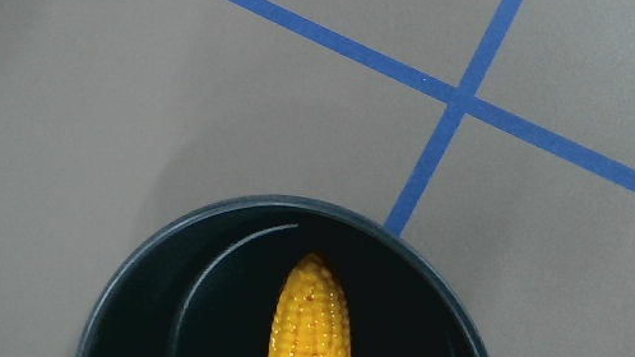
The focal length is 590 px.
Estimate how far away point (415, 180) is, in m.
0.315
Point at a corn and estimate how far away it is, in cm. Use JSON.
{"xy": [310, 343], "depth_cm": 27.2}
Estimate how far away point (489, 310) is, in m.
0.296
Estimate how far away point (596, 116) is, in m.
0.300
